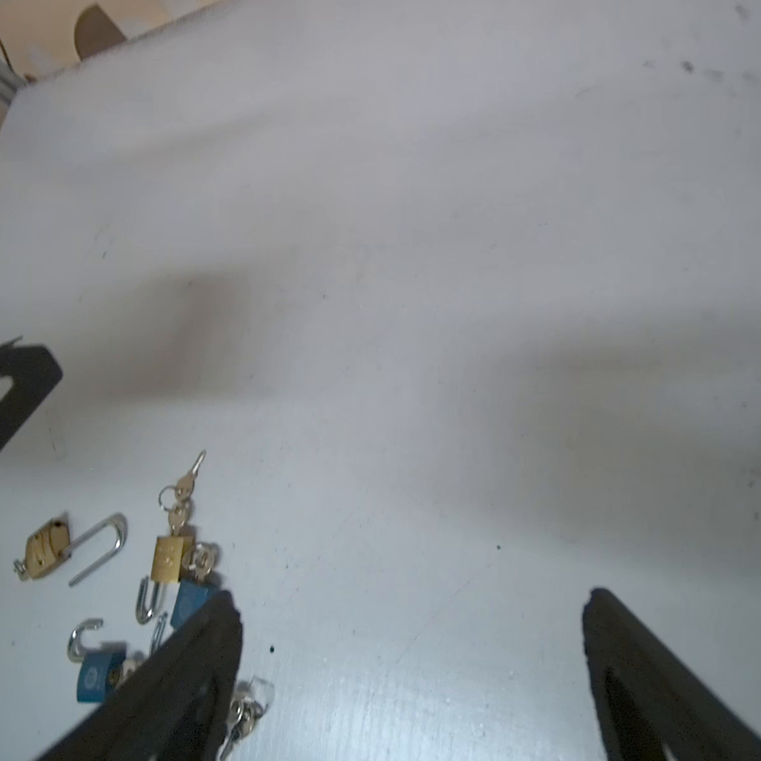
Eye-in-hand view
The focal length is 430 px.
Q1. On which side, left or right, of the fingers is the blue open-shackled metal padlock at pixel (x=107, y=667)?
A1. My answer: left.

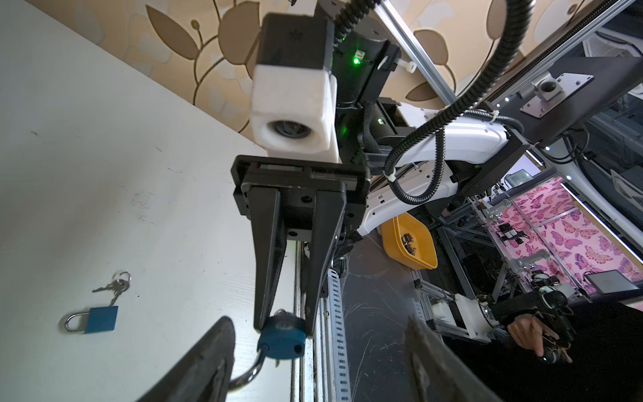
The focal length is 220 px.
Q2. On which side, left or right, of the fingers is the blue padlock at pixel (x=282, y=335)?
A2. My answer: left.

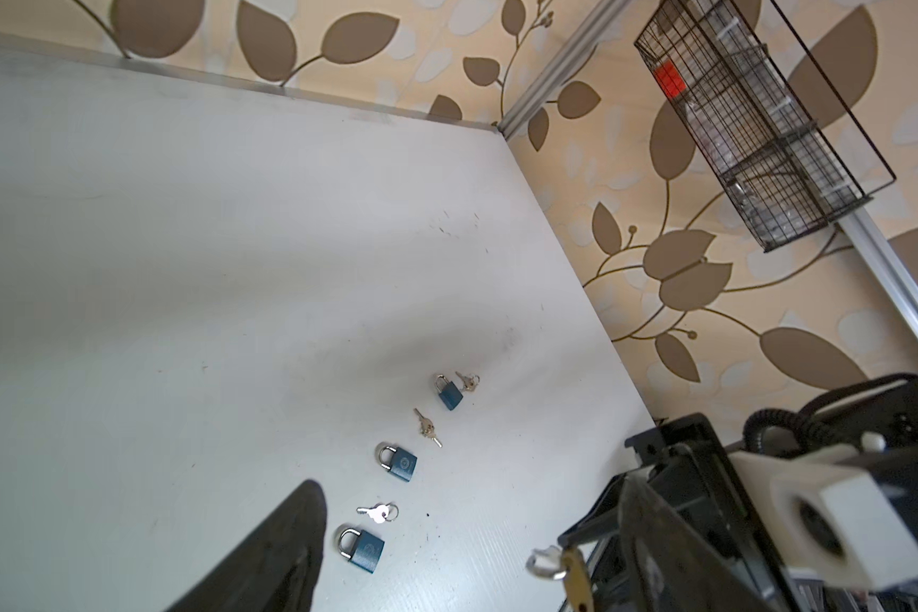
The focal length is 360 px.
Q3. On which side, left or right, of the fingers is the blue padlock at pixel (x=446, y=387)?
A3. My answer: left.

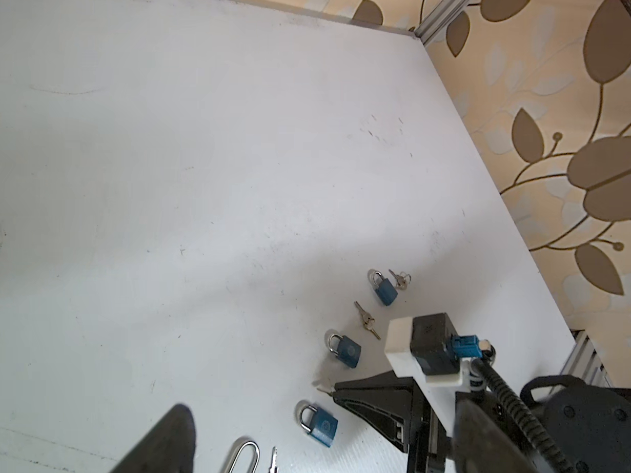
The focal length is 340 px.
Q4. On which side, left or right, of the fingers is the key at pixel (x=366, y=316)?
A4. My answer: right.

